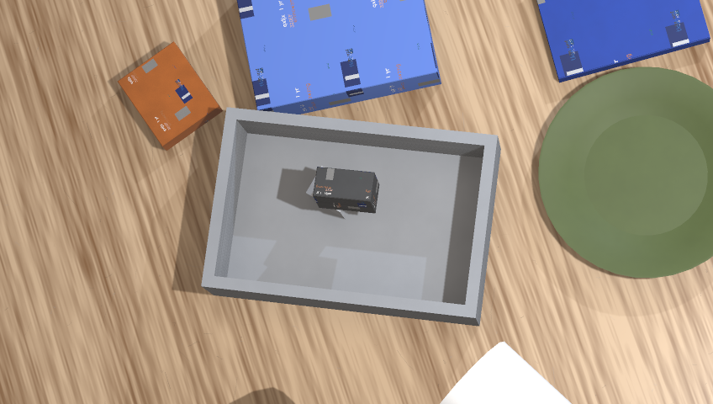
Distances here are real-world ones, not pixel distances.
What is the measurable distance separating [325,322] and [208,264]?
15.2cm

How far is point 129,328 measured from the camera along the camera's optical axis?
2333 millimetres

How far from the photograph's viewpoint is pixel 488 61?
2.339 metres

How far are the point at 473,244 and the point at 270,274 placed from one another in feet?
0.799

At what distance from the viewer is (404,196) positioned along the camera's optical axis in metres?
2.320

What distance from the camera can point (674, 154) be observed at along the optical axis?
229.2 cm

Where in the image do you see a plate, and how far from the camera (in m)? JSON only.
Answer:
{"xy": [633, 172], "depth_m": 2.294}

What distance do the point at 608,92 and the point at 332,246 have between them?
0.350m

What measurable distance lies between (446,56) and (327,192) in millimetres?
233

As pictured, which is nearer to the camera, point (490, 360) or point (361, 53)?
point (490, 360)

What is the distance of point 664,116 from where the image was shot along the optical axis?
2.300 m

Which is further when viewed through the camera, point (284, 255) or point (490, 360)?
point (284, 255)

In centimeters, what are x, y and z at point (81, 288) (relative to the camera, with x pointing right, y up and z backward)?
(-31.1, -9.7, -234.8)

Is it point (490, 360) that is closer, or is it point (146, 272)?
point (490, 360)

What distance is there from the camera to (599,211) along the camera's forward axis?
2291 millimetres

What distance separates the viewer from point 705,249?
7.394 ft

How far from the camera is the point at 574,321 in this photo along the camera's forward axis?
89.64 inches

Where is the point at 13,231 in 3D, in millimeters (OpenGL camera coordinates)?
(-391, -33, -2369)
